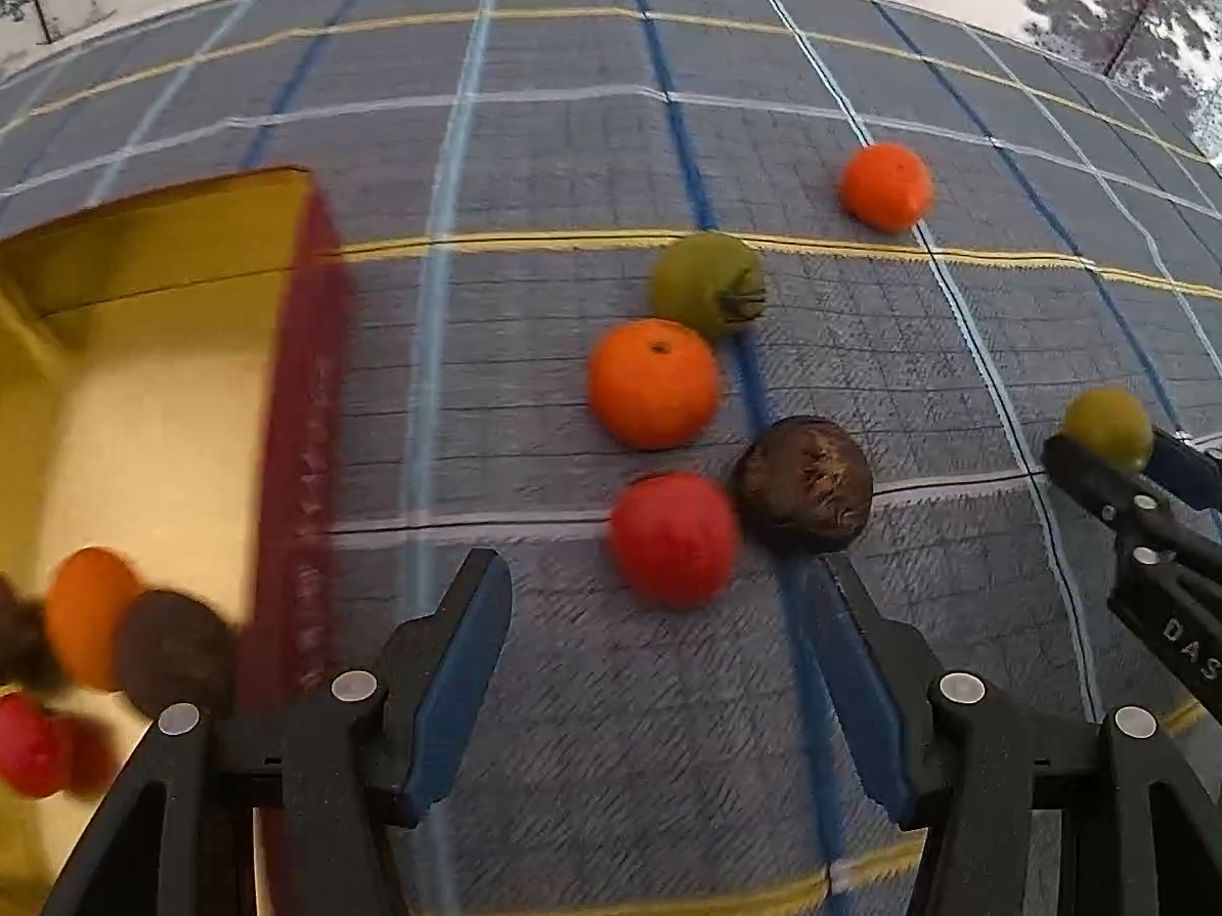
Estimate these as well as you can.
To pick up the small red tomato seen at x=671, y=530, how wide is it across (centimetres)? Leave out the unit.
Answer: 3.1
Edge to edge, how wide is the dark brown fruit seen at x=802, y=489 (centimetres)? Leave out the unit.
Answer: 3.9
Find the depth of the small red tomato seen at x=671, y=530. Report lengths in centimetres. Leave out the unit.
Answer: 14.5
